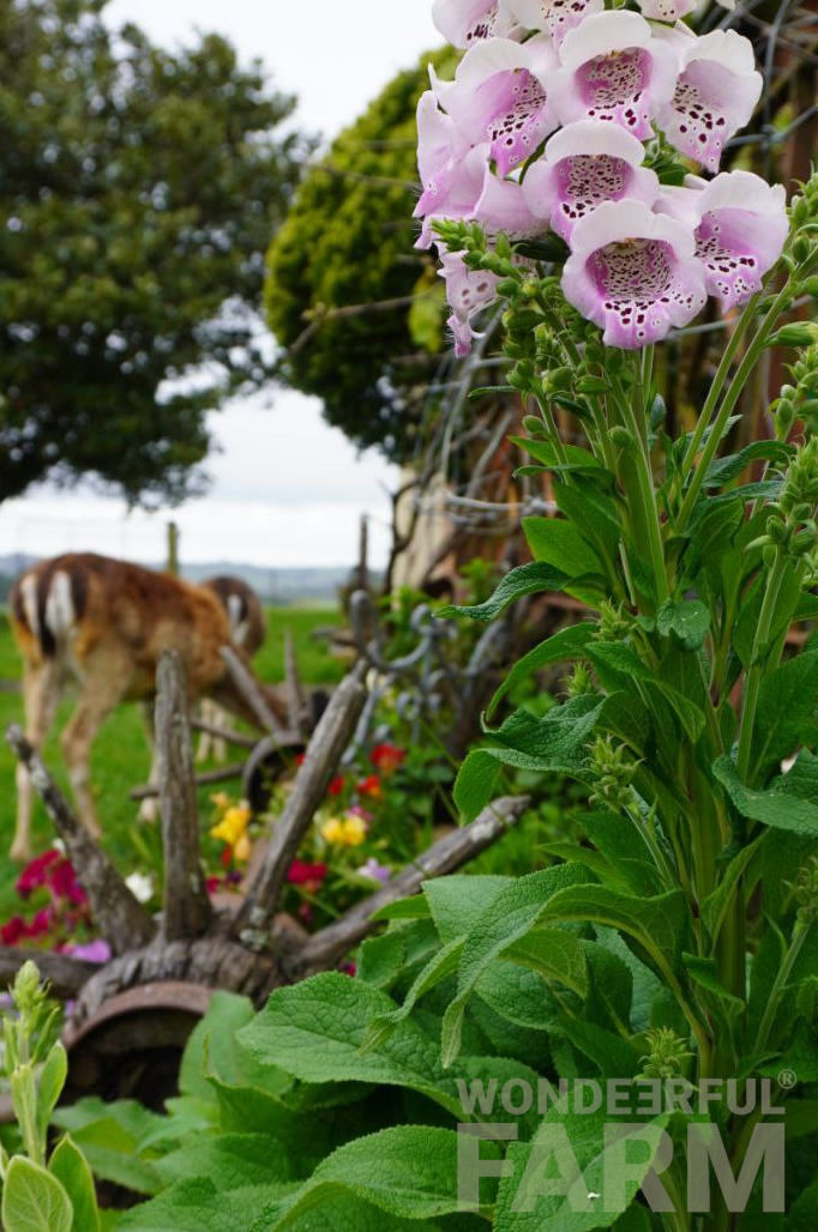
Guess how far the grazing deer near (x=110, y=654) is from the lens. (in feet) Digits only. 14.5
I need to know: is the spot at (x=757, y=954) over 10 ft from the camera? no
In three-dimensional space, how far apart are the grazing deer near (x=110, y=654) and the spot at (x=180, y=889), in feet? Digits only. 7.8
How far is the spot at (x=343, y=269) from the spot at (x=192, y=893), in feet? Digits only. 7.1
